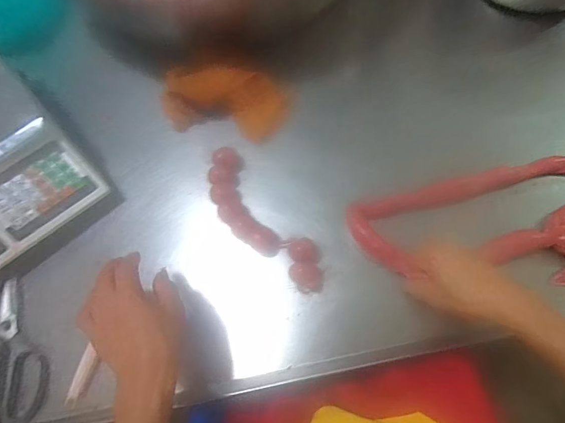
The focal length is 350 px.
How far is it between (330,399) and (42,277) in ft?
1.381

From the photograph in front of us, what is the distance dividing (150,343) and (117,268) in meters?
0.106

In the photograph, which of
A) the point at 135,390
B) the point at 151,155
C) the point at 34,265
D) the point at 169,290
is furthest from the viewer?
the point at 151,155

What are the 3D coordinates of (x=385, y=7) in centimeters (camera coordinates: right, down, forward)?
(21.6, -42.3, 70.8)

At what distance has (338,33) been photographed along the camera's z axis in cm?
68.7

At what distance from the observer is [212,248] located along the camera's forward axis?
55.4cm

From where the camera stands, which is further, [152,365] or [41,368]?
[41,368]

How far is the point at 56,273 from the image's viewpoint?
0.513m

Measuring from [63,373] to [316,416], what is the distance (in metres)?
0.320

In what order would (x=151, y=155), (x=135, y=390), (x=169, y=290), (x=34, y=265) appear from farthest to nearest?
1. (x=151, y=155)
2. (x=34, y=265)
3. (x=169, y=290)
4. (x=135, y=390)

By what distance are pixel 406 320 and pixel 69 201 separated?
493 millimetres

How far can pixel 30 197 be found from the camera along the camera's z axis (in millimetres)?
526

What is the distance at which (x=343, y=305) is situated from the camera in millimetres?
466

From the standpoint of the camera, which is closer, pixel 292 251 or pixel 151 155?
pixel 292 251

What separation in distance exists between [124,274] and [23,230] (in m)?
0.205

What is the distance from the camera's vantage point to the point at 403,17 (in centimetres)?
72.3

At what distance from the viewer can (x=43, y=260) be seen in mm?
519

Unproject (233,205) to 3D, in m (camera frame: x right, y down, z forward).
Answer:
(-0.067, -0.008, 0.514)

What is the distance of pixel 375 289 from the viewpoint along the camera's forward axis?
0.464 m

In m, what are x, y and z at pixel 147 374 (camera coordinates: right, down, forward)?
(-0.125, 0.155, 0.349)

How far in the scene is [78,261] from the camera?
1.699 ft

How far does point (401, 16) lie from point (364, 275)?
0.581m

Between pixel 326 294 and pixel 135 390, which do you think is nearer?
pixel 135 390
